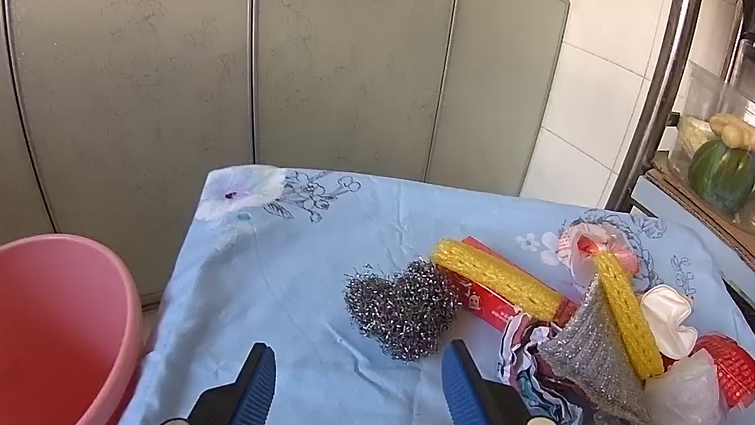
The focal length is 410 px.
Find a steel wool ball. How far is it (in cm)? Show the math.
Position in the image: (402, 306)
Endpoints: (353, 324), (457, 301)
Size in pixels = √((457 - 353)² + (324 - 301)²) = 107 px
Actual size ≈ 6.0 cm
Distance from the camera = focal length · actual size / size in pixels = 410 · 6.0 / 107 = 23.0 cm
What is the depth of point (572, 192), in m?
0.984
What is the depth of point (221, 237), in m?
0.284
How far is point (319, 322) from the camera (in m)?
0.251
